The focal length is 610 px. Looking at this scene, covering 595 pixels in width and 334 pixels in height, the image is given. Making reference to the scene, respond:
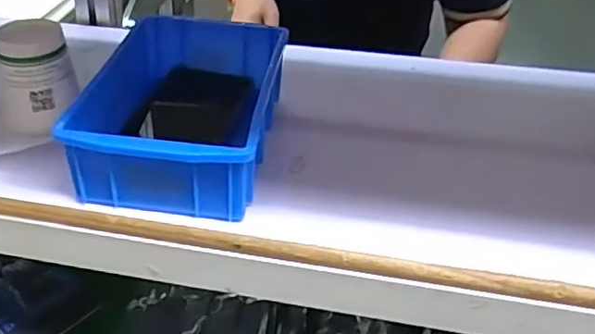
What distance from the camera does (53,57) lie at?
1.542 feet

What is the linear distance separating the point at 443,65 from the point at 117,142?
36.1 centimetres

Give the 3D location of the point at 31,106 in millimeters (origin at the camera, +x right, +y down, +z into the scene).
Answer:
(-211, -48, 466)

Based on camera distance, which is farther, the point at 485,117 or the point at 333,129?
the point at 485,117

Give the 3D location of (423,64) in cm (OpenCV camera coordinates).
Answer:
(12.2, -10.2, 61.6)

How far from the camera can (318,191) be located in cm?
46.6

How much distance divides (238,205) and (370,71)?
275 millimetres

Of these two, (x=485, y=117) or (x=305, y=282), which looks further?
(x=485, y=117)

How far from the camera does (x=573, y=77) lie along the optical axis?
2.011 ft

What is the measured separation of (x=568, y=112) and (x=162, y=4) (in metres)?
1.393

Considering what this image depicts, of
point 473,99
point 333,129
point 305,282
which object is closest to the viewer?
point 305,282

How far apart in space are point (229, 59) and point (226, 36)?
0.021 meters

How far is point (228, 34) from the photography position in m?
0.523

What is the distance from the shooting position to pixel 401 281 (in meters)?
0.409

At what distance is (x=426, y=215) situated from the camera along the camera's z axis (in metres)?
0.472

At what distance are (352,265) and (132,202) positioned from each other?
15.3 cm

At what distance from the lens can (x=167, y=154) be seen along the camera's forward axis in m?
0.378

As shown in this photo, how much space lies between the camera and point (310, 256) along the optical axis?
399mm

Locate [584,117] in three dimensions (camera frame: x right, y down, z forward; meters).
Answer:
(0.261, -0.046, 0.588)

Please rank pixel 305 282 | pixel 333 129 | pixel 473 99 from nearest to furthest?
pixel 305 282 → pixel 333 129 → pixel 473 99

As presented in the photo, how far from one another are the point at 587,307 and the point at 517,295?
0.142 ft

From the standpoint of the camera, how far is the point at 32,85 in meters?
0.462

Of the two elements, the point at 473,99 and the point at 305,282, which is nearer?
the point at 305,282
